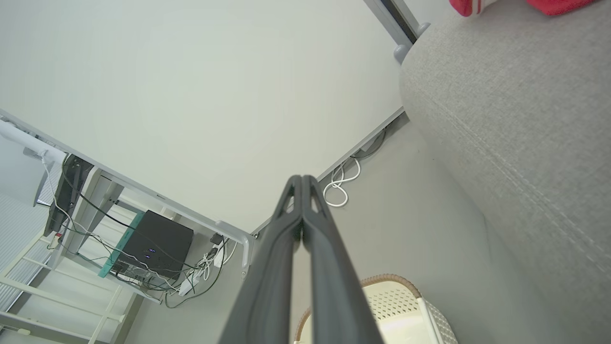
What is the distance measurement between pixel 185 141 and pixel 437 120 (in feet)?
2.483

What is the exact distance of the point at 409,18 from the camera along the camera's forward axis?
23.83 inches

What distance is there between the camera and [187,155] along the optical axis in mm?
822

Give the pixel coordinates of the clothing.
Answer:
(557,5)

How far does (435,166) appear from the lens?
63.8 centimetres

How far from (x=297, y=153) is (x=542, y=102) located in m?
0.707

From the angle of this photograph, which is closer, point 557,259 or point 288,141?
point 557,259

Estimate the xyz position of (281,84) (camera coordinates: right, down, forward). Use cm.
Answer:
(-6.7, -25.4, 69.4)

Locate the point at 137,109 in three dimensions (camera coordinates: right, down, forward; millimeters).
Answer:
(-515, -189, 711)

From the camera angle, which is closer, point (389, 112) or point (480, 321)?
point (480, 321)

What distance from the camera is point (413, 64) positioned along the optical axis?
1.187 feet

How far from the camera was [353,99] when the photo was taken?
2.404 feet

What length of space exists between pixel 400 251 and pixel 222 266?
43.46 inches

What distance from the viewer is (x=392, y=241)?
61.7 centimetres

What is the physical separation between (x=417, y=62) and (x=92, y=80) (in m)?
0.846

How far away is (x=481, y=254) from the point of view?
1.471 feet

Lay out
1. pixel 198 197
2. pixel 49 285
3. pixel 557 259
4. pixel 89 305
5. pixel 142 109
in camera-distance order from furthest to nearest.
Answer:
pixel 89 305 > pixel 49 285 > pixel 198 197 > pixel 142 109 > pixel 557 259

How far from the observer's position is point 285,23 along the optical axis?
1.965 feet
